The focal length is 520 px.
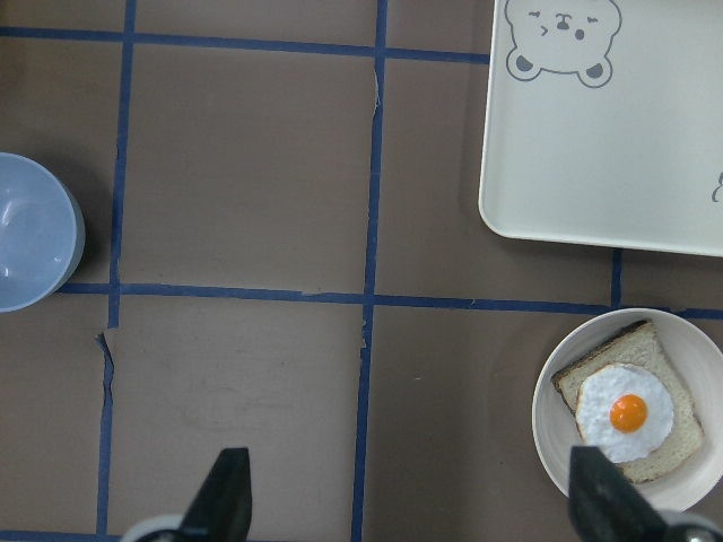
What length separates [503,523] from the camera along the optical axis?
503 millimetres

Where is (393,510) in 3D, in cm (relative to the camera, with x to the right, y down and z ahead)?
(2.8, 22.7, 49.9)

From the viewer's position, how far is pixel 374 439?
499mm

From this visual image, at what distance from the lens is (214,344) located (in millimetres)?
495

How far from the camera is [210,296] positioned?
19.49 inches

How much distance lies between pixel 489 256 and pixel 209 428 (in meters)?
0.312

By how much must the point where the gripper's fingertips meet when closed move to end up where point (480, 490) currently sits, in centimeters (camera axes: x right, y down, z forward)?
(9.9, 15.1, 34.2)

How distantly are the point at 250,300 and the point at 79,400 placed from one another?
0.603ft

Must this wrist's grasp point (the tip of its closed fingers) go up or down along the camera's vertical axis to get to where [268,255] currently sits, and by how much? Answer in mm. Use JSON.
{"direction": "up", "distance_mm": 74}

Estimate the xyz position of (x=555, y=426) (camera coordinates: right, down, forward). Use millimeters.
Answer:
(182, 146, 499)

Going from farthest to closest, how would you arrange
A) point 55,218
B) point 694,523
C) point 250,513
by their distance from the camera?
point 55,218 > point 250,513 > point 694,523

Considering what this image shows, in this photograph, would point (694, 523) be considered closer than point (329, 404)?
Yes

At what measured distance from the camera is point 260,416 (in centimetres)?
49.6

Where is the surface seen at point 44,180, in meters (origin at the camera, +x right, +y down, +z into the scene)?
(-0.281, -0.082, 0.459)

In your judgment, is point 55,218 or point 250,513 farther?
point 55,218

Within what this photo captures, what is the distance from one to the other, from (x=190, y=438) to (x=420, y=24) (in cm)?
45.2

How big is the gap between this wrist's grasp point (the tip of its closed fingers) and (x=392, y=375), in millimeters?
342

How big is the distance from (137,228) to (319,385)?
22.7 centimetres

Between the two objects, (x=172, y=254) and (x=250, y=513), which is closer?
(x=250, y=513)

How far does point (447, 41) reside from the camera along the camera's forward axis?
1.657ft

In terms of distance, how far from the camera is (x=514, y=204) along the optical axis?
0.504 metres

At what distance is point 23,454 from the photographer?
0.487 metres

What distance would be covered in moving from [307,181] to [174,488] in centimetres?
31.6

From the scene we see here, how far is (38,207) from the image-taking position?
1.578ft

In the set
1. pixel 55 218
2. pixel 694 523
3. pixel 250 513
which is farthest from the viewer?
pixel 55 218

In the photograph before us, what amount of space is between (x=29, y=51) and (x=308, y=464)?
1.548ft

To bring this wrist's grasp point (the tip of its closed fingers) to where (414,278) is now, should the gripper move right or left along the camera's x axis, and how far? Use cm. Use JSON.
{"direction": "right", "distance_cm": 3.5}
